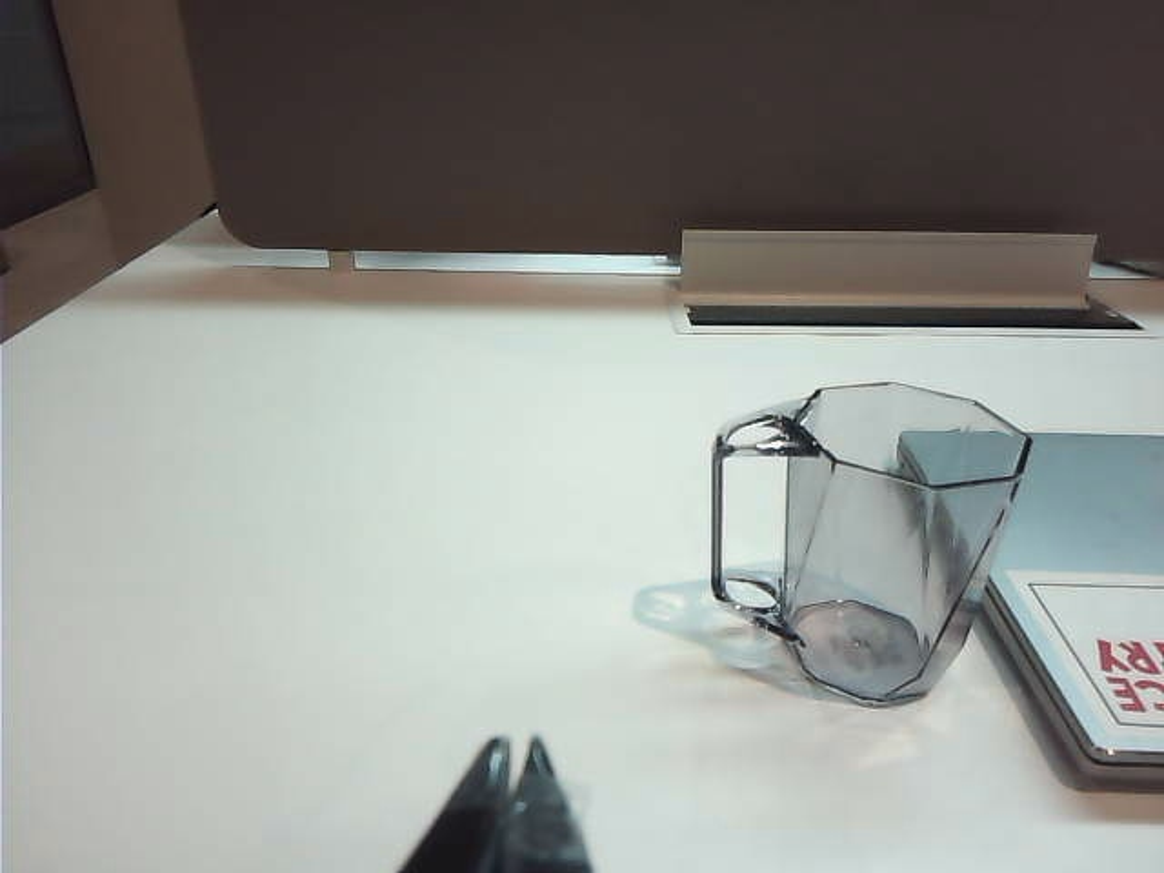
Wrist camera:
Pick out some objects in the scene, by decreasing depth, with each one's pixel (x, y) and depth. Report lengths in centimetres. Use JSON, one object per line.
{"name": "dark desk divider panel", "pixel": [588, 126], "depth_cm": 70.7}
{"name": "light blue book", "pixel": [1075, 593], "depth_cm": 34.4}
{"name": "clear glass mug", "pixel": [901, 495], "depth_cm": 26.5}

